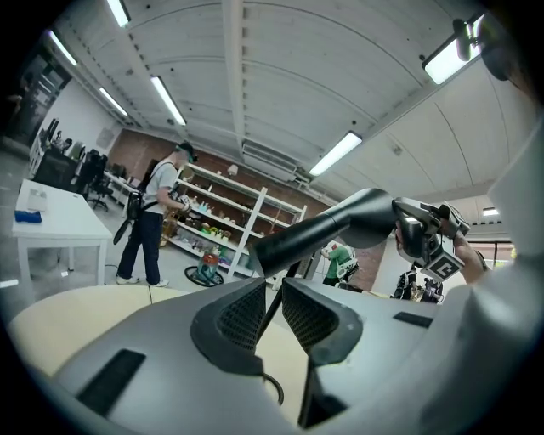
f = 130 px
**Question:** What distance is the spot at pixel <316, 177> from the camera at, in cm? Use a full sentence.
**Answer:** The distance from the camera to the spot at pixel <316, 177> is 273.5 cm.

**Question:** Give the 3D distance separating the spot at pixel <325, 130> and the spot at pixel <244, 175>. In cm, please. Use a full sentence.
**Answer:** The distance separating the spot at pixel <325, 130> and the spot at pixel <244, 175> is roughly 224.2 cm.

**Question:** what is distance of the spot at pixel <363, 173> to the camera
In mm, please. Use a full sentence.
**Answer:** In this image, the depth of the spot at pixel <363, 173> is roughly 2123 mm.

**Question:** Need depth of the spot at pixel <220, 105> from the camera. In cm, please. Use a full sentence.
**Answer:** The camera is separated from the spot at pixel <220, 105> by 176.4 cm.

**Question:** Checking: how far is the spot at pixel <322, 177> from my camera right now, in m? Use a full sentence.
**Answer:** Relative to the camera, the spot at pixel <322, 177> sits at a depth of 2.594 m.

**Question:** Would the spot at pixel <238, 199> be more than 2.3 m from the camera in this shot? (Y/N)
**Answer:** Y

